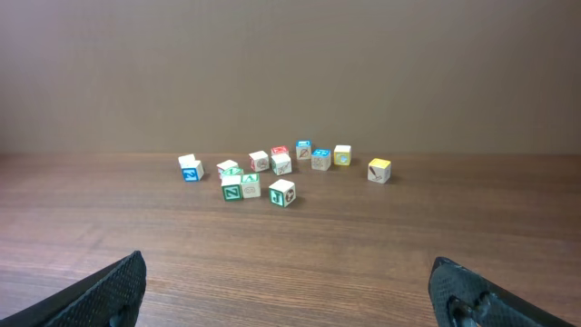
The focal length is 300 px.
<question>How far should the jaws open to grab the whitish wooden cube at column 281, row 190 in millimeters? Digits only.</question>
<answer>42</answer>
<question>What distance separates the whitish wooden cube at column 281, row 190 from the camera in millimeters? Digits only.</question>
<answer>456</answer>
